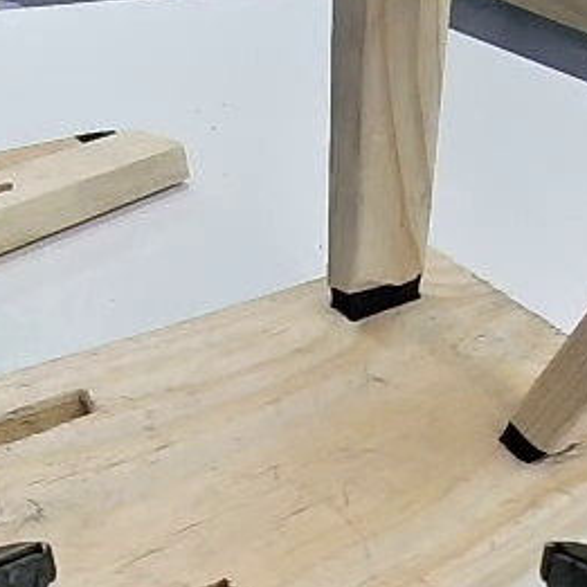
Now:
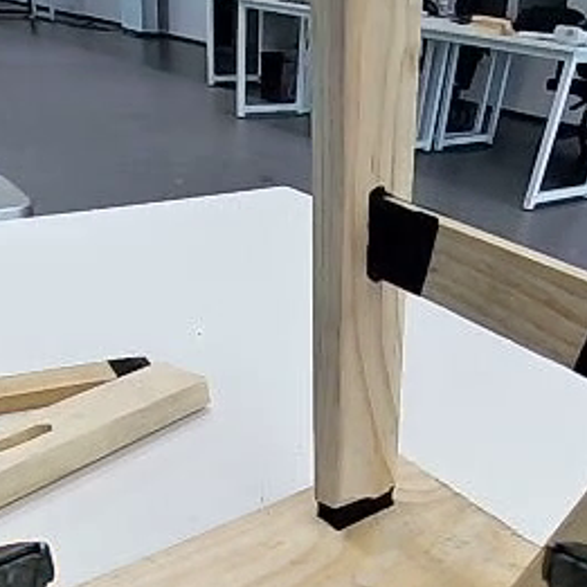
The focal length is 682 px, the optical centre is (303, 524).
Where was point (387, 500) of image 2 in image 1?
[413, 291]
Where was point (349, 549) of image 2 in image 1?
[364, 341]
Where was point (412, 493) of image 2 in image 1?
[443, 287]
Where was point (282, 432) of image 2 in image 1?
[300, 234]
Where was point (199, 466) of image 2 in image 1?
[203, 264]
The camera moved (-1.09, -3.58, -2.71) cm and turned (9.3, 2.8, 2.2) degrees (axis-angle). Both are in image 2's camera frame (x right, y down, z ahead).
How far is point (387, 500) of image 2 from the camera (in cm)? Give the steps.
In image 1: (413, 291)
Lens distortion: small
Without the rotation = (413, 291) rotated by (-9.3, -2.8, -2.2) degrees = (369, 407)
Parallax in y = 407 - 500 = -93 px
Pixels from centre = 407 - 524 = -117 px
Depth = (focal length * move down - pixels from centre * move ahead) / parallax = (682 * (-3.58) - (-117) * (-2.71)) / (-93) = (-2441.56 - 317.07) / (-93) = -2758.63 / (-93) = 29.7 cm
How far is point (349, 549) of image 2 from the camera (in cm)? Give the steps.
In image 1: (364, 341)
Lens distortion: small
Without the rotation = (364, 341) rotated by (-9.3, -2.8, -2.2) degrees = (324, 455)
Parallax in y = 455 - 549 = -94 px
Pixels from centre = 455 - 524 = -69 px
Depth = (focal length * move down - pixels from centre * move ahead) / parallax = (682 * (-3.58) - (-69) * (-2.71)) / (-94) = (-2441.56 - 186.99) / (-94) = -2628.55 / (-94) = 28.0 cm
